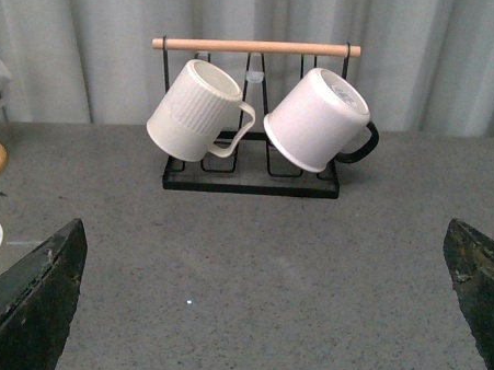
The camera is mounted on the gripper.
Align with the cup at (202, 102): left or right?

left

Tell me the along-axis distance from the gripper's tips to the cup at (202, 102). Report lengths in centimeters.

35.3

